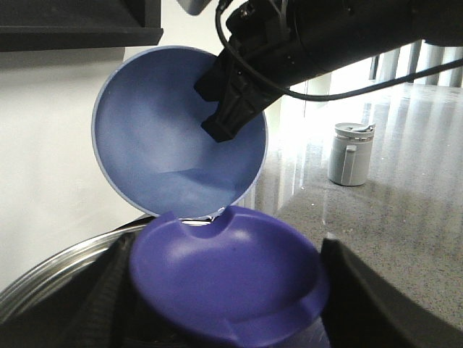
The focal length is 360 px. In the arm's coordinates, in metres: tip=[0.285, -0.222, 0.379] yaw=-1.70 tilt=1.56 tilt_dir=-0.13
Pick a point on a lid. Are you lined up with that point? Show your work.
Lid: pixel (158, 159)
Spot straight below the gripper: (230, 261)
Offset right in the image ≈ -0.064 m
Offset up in the image ≈ 0.208 m
Image right, in the arm's axes = (cos(yaw), sin(yaw)) = (cos(-1.70), sin(-1.70)) = (-0.129, -0.992)
Image up, in the arm's axes = (-sin(yaw), cos(yaw)) = (0.992, -0.129)
Move = offset right * image right + offset up * image up = -0.064 * (-0.129, -0.992) + 0.208 * (0.992, -0.129) = (0.215, 0.037) m
New position = tip + move = (0.285, -0.222) + (0.215, 0.037) = (0.500, -0.185) m
Length of the move = sqrt(0.215^2 + 0.037^2) = 0.218 m
Lined up (within 0.02 m)? 0.218 >= 0.02, so no
